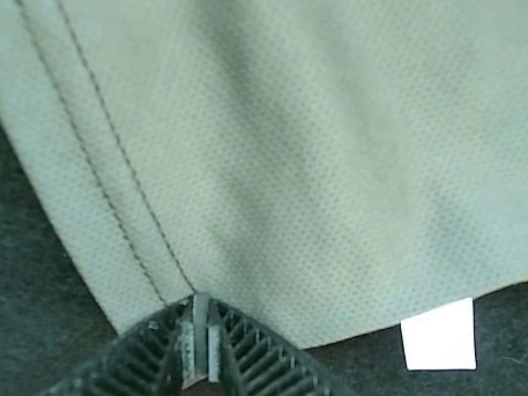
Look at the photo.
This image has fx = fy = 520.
gripper aperture needed for the small white tag near (x=438, y=336) (centimeters)?

2.0

Checking: how far is the small white tag near (x=438, y=336) from my camera right now (centimeters)?

15.1

